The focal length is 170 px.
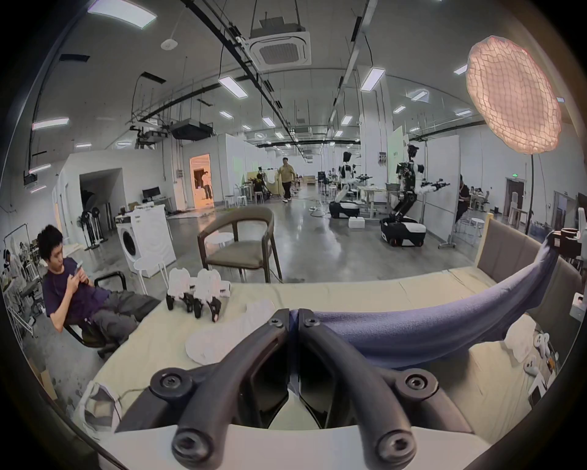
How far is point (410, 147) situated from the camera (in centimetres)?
198.2

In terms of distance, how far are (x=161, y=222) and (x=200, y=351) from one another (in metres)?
2.169

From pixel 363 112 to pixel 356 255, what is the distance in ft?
17.133

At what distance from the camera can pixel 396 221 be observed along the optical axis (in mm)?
2306

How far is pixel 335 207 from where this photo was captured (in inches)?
152.05

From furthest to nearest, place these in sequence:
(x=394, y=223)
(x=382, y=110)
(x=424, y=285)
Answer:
(x=382, y=110) → (x=394, y=223) → (x=424, y=285)

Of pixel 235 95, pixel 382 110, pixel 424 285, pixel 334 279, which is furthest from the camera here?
pixel 382 110

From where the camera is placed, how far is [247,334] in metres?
0.534

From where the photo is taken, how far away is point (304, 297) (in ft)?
2.542

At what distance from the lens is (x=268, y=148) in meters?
6.913

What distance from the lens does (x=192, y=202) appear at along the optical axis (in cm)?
660.4

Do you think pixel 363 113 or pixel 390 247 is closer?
pixel 390 247

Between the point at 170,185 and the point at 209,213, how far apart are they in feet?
8.683

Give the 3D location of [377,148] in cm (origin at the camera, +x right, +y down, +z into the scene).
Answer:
(275.8, -287.3, 486.0)

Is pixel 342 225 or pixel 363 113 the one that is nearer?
pixel 342 225

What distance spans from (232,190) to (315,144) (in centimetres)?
390.5

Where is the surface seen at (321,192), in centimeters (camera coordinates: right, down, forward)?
(108.7, -164.8, 655.8)

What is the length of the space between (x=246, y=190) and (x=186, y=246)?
431.8 centimetres

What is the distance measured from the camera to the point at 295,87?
5037 millimetres

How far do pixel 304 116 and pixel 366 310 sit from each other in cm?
856.3

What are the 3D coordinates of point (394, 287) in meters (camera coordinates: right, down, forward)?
(0.520, 0.268, 0.770)

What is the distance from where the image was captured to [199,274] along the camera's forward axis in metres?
0.704
